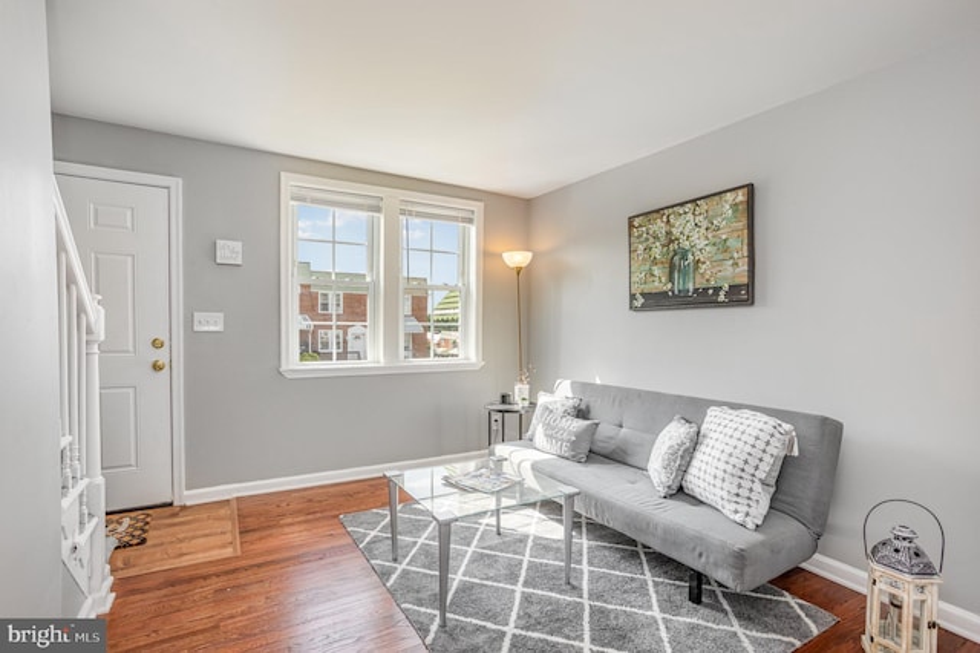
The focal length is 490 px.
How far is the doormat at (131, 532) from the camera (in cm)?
280.3
